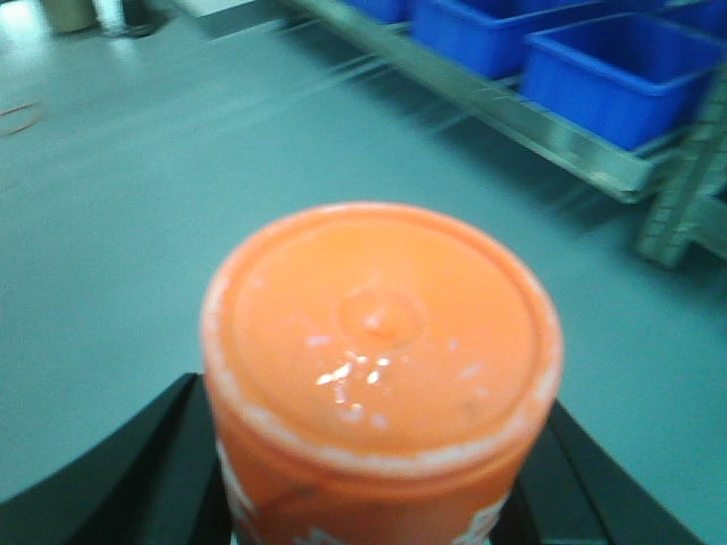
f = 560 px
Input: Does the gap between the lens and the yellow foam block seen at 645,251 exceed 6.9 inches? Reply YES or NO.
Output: Not in the image.
